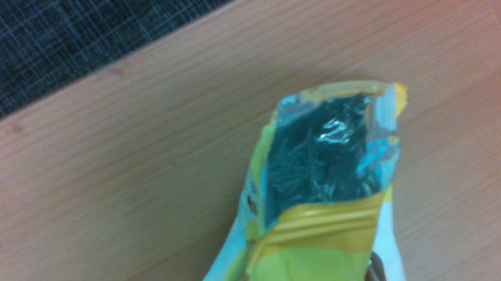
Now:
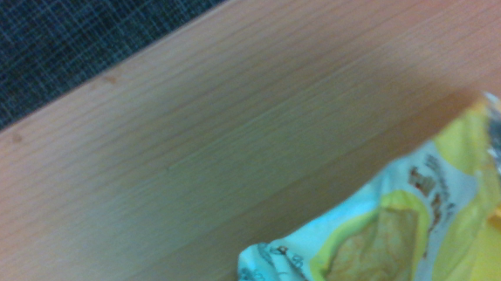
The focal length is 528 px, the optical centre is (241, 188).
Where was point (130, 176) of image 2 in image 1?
[135, 171]
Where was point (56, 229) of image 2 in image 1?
[55, 225]
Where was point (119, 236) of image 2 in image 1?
[121, 233]
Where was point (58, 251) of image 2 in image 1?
[57, 249]
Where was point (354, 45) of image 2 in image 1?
[360, 45]
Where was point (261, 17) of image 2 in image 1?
[270, 14]
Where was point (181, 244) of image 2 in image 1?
[185, 242]
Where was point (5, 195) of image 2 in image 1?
[3, 189]
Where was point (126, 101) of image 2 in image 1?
[134, 93]
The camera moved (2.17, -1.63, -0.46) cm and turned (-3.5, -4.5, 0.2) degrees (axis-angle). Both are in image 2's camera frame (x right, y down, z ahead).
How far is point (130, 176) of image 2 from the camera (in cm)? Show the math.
In image 1: (135, 171)
Lens distortion: small
With the camera's turn undone = (135, 171) rotated by (3.5, 4.5, -0.2) degrees = (177, 139)
Disparity in x = 177 - 130 = 47 px
Pixels from centre = 177 - 241 = -64 px
Depth = (focal length * move right - pixels from centre * move ahead) / disparity = (528 * 2.17 - (-64) * (-0.46)) / 47 = (1145.76 - 29.44) / 47 = 1116.32 / 47 = 23.8 cm
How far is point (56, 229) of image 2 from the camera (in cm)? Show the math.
In image 1: (55, 225)
Lens distortion: small
With the camera's turn undone = (55, 225) rotated by (3.5, 4.5, -0.2) degrees = (101, 193)
Disparity in x = 101 - 56 = 45 px
Pixels from centre = 101 - 241 = -140 px
Depth = (focal length * move right - pixels from centre * move ahead) / disparity = (528 * 2.17 - (-140) * (-0.46)) / 45 = (1145.76 - 64.4) / 45 = 1081.36 / 45 = 24.0 cm
